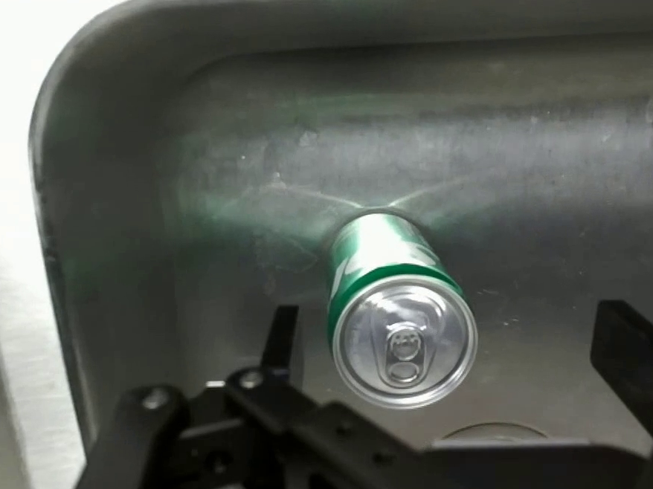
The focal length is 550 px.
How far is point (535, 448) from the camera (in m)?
0.098
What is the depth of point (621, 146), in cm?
28.5
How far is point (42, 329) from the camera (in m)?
0.168
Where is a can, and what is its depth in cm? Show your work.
Position in the image: (401, 324)
Edges: (330, 340), (454, 282)
Size in pixels = sqrt((454 - 330)**2 + (340 - 282)**2) = 137 px
Physical size ~ 5.1 cm
Distance from the camera = focal length * physical size / size in pixels = 550 * 5.1 / 137 = 20.5 cm
